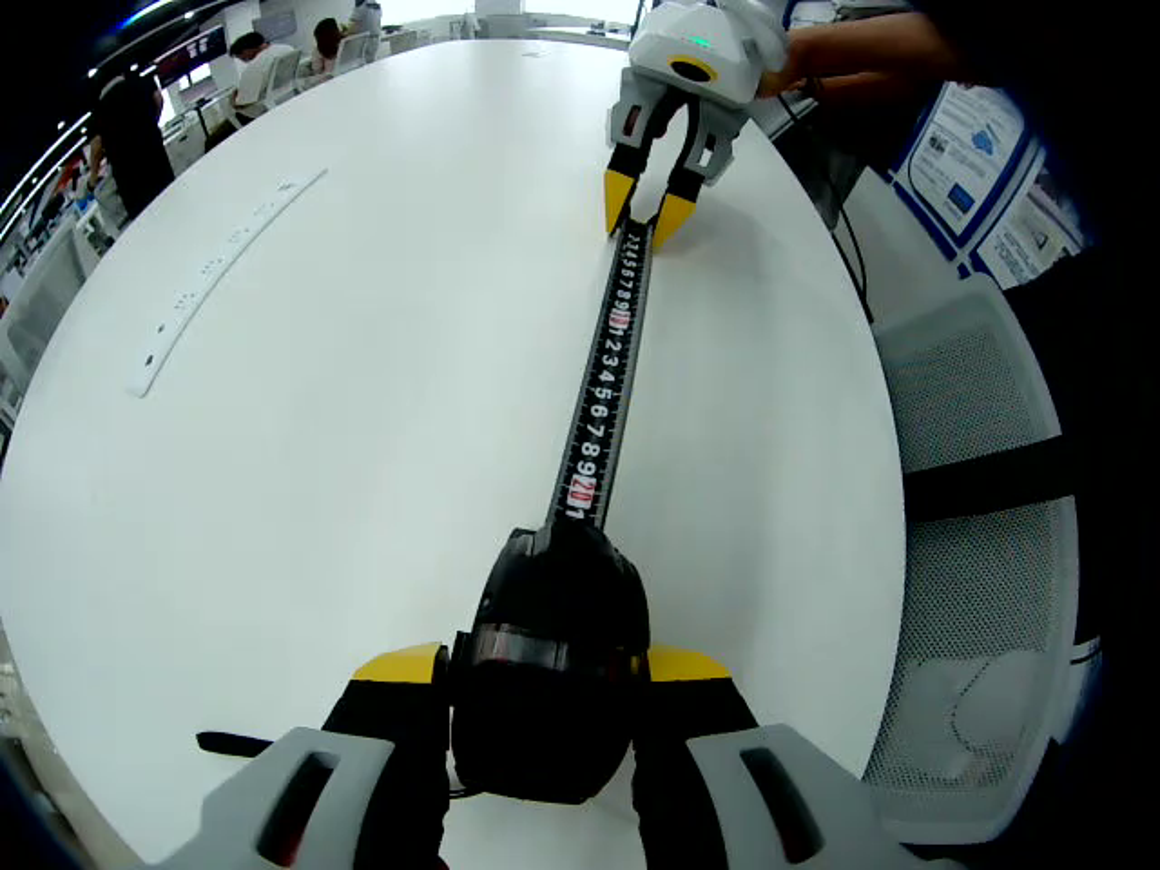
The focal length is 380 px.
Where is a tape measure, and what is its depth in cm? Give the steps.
Pixel: (602, 403)
Edge pixels: (585, 367), (631, 378)
Apparent span = sqrt((631 - 585)^2 + (378 - 367)^2) = 47 px
Physical span ≈ 2.5 cm
Distance from the camera = focal length * physical span / apparent span = 380 * 2.5 / 47 = 20.2 cm
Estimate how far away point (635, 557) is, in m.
0.170
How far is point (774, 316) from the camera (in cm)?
23.6
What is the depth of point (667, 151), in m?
0.328
